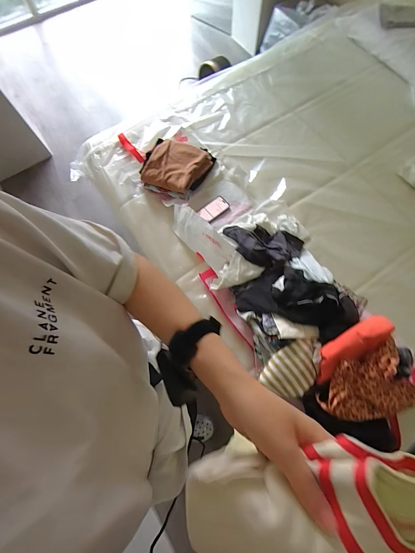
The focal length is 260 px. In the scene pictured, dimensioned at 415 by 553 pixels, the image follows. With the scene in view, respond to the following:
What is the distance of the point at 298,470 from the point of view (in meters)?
0.221

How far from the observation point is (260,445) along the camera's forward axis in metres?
0.235

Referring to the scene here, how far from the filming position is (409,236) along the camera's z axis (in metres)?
1.043

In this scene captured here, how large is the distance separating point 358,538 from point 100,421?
23.4 centimetres

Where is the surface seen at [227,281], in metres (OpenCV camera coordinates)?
(0.072, 0.015, 0.931)

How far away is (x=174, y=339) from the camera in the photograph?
309 millimetres

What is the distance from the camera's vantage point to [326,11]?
1.599 m

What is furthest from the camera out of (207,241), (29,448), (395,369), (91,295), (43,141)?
(43,141)

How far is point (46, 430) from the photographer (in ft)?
0.690

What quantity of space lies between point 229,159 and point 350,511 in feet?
4.119

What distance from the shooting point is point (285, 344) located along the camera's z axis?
0.783 m

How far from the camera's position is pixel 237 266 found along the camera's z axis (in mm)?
915

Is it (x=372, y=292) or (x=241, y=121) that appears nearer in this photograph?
(x=372, y=292)

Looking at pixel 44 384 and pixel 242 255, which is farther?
pixel 242 255

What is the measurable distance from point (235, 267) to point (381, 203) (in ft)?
2.432

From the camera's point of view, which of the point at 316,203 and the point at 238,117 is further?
the point at 238,117

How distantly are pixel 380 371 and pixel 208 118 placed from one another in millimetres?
1321

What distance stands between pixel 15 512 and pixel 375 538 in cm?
25.6

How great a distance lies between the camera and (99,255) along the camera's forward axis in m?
0.299

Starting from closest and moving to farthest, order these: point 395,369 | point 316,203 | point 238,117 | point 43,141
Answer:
point 395,369 < point 316,203 < point 238,117 < point 43,141

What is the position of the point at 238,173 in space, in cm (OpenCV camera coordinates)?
(14.1, -47.0, 114.7)

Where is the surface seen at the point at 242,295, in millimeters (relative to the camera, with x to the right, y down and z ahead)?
(125, 61, 911)

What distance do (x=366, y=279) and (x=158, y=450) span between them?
3.159ft
